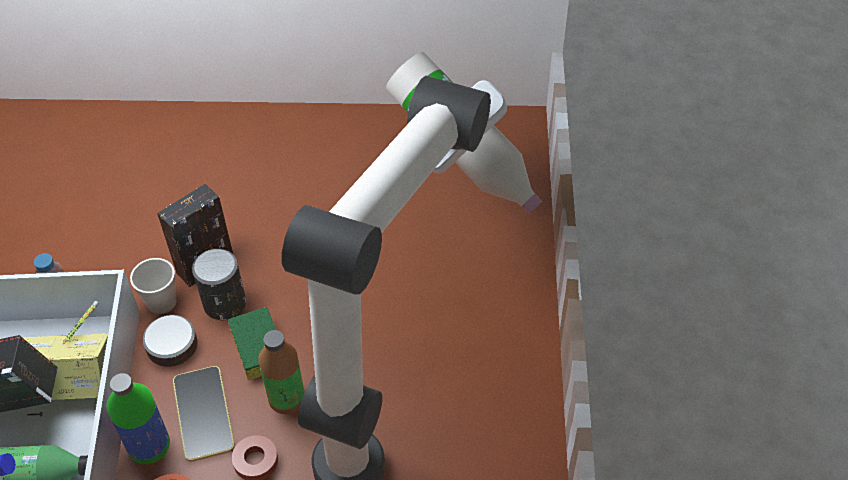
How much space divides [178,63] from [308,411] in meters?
0.901

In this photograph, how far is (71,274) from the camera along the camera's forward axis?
1710mm

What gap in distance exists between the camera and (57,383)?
164.5 cm

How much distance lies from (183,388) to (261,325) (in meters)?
0.160

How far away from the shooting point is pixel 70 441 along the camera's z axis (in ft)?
5.413

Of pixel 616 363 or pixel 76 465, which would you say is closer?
pixel 76 465

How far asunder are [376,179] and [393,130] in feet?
2.607

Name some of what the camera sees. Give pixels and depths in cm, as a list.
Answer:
- phone (203, 413): 167.2 cm

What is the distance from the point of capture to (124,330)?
1.702 metres

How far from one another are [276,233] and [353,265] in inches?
29.26

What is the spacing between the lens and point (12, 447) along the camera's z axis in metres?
1.585

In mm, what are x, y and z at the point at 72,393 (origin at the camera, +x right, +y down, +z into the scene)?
(-552, 241, 1653)

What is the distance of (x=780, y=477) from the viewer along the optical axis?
2.459m

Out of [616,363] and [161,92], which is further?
[616,363]

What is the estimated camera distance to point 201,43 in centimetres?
201.6

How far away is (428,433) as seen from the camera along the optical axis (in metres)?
1.654

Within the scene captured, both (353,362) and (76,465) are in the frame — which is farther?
(76,465)

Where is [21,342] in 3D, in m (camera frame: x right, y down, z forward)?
(-0.595, 0.151, 1.556)
